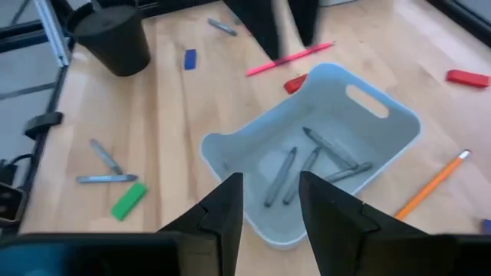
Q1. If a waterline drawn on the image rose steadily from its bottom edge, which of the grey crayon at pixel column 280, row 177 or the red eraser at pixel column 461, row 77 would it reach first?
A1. the grey crayon

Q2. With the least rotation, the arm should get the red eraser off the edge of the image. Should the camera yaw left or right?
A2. left

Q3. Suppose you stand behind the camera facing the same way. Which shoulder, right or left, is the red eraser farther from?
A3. left

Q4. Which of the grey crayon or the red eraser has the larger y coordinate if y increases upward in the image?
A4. the red eraser

